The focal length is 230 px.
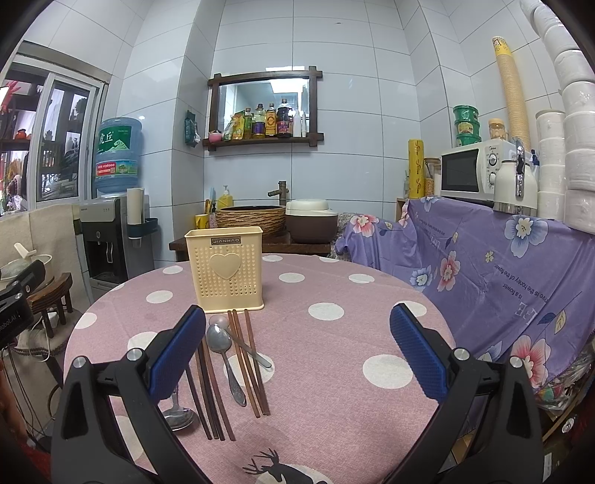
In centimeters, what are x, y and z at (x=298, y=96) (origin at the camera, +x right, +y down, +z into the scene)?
(1.1, -95.0, 129.5)

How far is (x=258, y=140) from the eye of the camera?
4.251ft

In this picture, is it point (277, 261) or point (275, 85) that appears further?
point (275, 85)

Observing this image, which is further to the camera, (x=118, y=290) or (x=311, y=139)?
(x=311, y=139)

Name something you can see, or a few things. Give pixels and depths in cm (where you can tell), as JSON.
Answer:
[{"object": "cream perforated holder", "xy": [225, 268], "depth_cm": 40.9}, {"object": "dark chopsticks", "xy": [208, 395]}, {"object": "purple flowered cover", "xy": [483, 261], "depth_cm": 54.5}, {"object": "spoon", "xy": [179, 415], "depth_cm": 16.5}, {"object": "round table", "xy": [335, 335], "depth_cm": 34.9}]

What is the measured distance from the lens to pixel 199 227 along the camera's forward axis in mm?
1300

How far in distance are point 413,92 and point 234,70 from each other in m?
1.291

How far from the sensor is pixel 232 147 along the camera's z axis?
1378 mm

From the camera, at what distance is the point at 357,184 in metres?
1.404

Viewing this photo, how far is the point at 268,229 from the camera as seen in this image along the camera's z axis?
109.2 cm

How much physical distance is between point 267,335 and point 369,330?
173 millimetres

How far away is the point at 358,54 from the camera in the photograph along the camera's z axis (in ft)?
3.903

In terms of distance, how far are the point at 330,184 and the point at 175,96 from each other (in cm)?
108.5

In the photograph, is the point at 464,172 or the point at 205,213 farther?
the point at 205,213

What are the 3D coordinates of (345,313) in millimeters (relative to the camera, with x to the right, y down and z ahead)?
(94, 140, 419)

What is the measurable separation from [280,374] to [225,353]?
91 mm

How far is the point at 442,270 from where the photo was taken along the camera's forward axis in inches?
31.06

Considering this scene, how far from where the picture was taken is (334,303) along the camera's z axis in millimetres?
462
